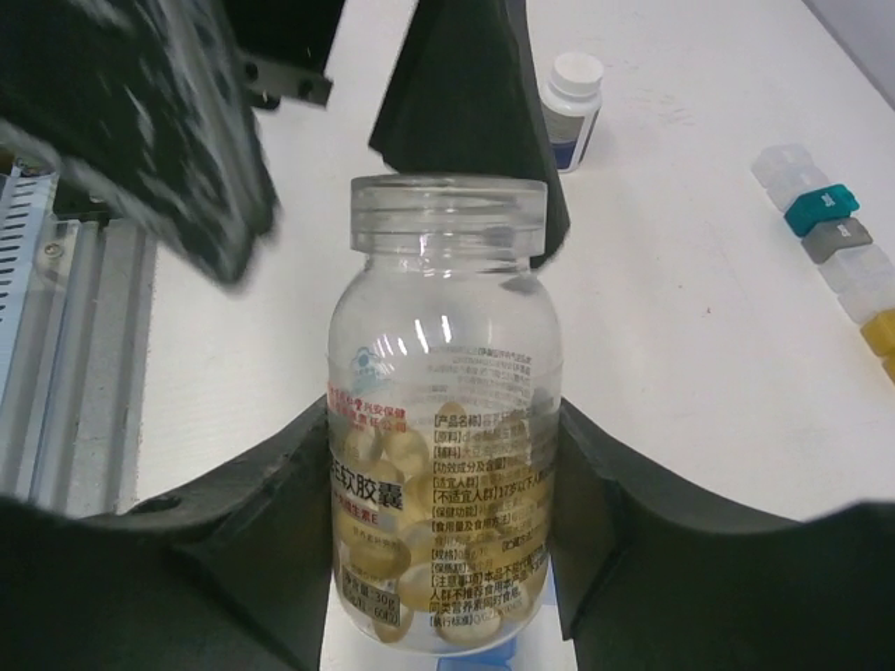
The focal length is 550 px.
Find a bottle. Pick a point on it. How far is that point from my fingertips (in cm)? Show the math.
Where the fingertips would meet: at (444, 404), depth ≈ 14.9 cm
Bottle: at (445, 345), depth ≈ 9.6 cm
Ahead = object depth - fingertip depth = 9.6 - 14.9 = -5.3 cm
Right of the fingertips ≈ 0.1 cm
Down from the fingertips ≈ -1.6 cm
Total distance = sqrt(ahead^2 + right^2 + down^2) = sqrt((-5.3)^2 + 0.1^2 + (-1.6)^2) = 5.5 cm
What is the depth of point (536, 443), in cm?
10.7
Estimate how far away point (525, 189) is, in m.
0.098
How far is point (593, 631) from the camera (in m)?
0.093
